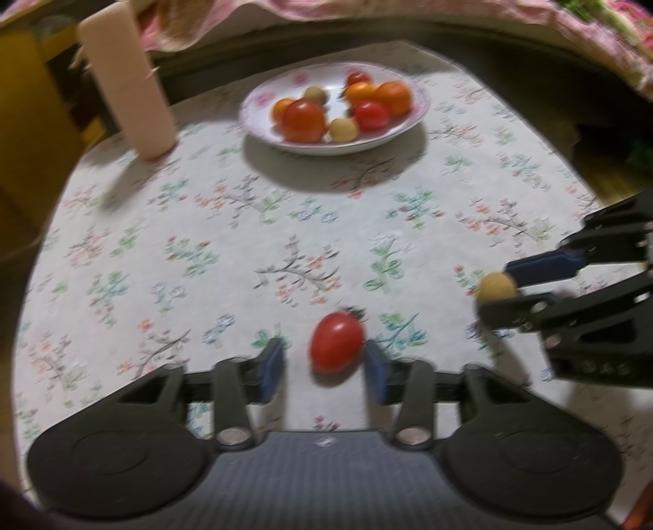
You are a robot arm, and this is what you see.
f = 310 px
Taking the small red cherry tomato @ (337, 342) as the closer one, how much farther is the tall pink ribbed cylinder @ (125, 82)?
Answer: about 5.0 centimeters
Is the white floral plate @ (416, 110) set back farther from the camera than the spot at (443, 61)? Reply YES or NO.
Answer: NO
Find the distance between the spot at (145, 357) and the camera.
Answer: about 17.4 centimeters
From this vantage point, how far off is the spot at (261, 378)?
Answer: about 10.7 centimeters
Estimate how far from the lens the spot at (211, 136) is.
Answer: about 29.7 centimeters
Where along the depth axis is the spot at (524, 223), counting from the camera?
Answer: about 20.3 centimeters
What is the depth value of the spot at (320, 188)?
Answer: about 23.8 centimeters
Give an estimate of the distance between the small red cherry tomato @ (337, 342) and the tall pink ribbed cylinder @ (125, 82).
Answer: about 29.7 centimeters
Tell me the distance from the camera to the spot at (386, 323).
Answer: about 17.8 centimeters
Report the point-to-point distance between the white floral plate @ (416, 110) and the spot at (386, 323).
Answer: about 19.9 centimeters
